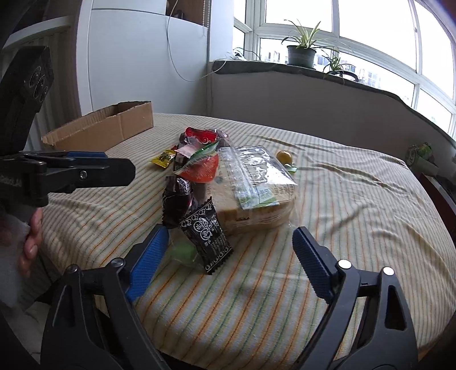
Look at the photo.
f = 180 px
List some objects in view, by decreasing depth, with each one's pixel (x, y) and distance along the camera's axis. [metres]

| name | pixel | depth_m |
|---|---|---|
| potted green plant | [302, 54] | 0.593 |
| potted green plant | [335, 67] | 0.485 |
| brown cardboard box | [101, 130] | 0.241 |
| small yellow fruit | [284, 157] | 0.235 |
| yellow candy packet | [164, 160] | 0.228 |
| red snack packet | [205, 137] | 0.200 |
| packaged sliced bread | [250, 190] | 0.135 |
| red snack packet | [203, 169] | 0.131 |
| black candy wrapper | [177, 195] | 0.109 |
| black candy wrapper | [201, 226] | 0.105 |

